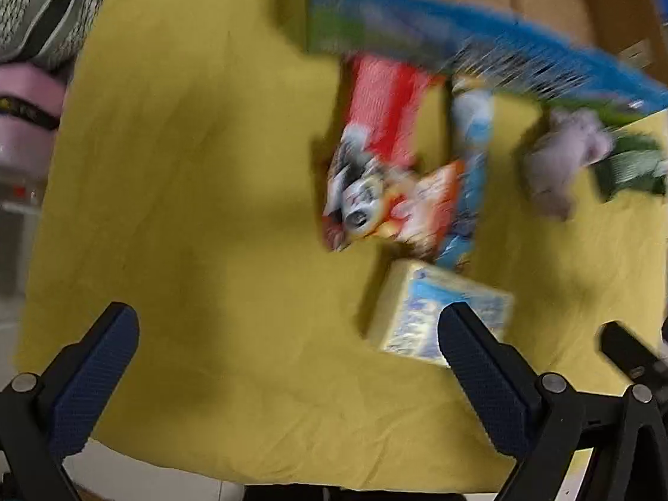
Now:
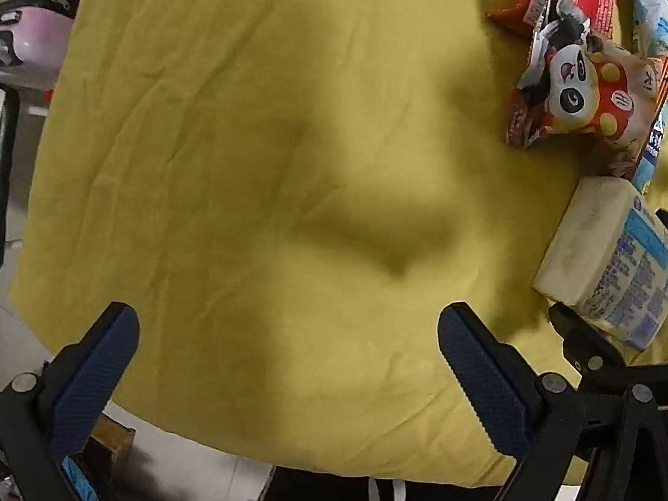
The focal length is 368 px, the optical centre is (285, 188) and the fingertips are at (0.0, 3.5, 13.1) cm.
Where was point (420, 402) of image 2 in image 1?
[292, 421]
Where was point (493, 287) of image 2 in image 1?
[331, 343]
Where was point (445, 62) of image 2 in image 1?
[286, 197]
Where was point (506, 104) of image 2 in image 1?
[322, 224]
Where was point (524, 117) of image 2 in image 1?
[333, 231]
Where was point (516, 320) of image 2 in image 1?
[355, 363]
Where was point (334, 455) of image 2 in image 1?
[246, 461]
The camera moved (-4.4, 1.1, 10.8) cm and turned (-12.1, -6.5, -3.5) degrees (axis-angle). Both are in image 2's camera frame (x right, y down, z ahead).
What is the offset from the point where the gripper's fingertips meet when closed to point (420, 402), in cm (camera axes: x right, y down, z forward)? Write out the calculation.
In image 1: (292, 421)
Lens distortion: too large to triangulate
Depth ≈ 15.9 cm
Right of the camera ≈ 7.0 cm
Down from the camera ≈ 11.2 cm
Offset = (right, down, depth) - fingertips = (7.0, 11.2, 15.9) - (0.0, 3.5, 13.1) = (7.0, 7.7, 2.8) cm
Is that point where the fingertips would close? no
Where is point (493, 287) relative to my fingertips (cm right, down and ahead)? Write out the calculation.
In image 1: (331, 343)
Lens distortion: too large to triangulate
Depth ≈ 15.2 cm
Right of the camera ≈ 10.0 cm
Down from the camera ≈ 4.7 cm
Offset = (right, down, depth) - fingertips = (10.0, 4.7, 15.2) - (0.0, 3.5, 13.1) = (10.0, 1.2, 2.1) cm
Is that point where the fingertips would close? no
